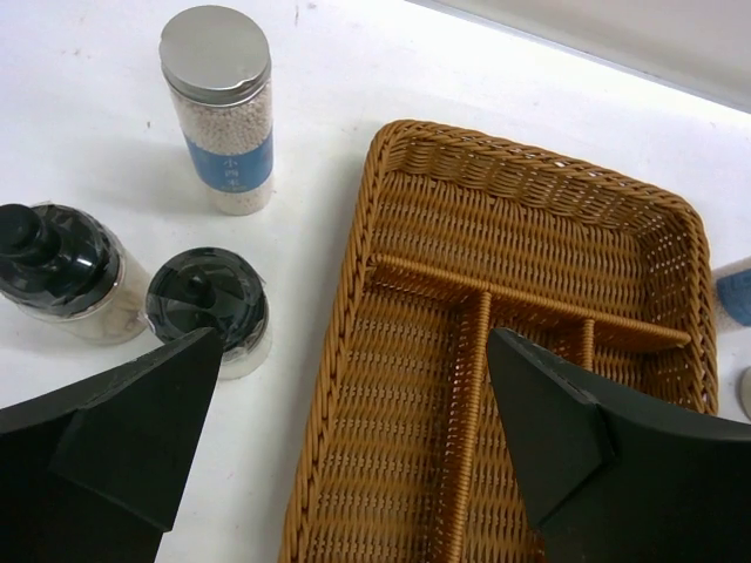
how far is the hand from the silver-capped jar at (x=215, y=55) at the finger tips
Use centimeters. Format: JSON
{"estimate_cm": 18.6}
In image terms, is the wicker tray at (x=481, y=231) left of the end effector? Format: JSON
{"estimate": false}
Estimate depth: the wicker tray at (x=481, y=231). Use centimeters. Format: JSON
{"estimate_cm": 40.2}
